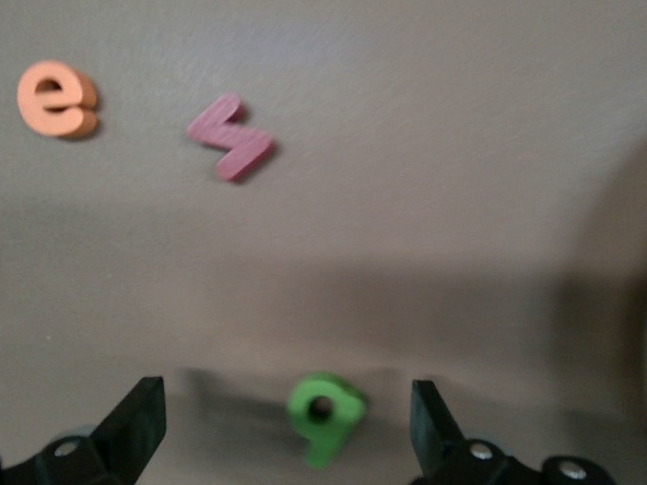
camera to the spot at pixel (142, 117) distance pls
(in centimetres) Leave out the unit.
15.4
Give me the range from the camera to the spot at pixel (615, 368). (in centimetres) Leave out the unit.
14.9
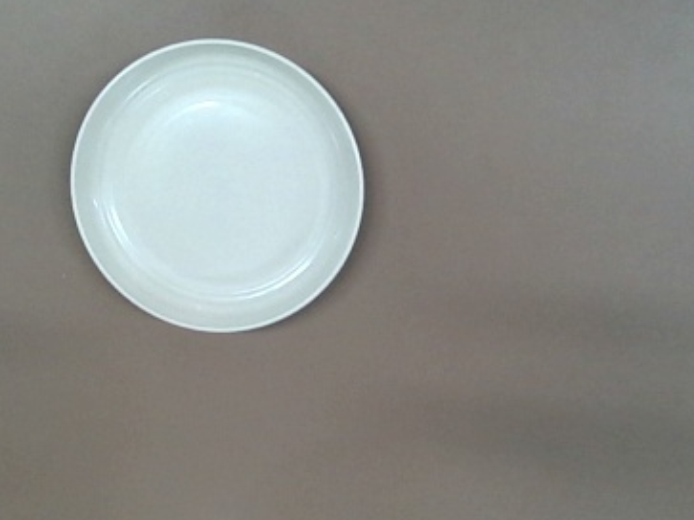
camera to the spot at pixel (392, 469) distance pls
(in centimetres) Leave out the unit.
57.4
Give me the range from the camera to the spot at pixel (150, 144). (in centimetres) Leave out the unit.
51.4
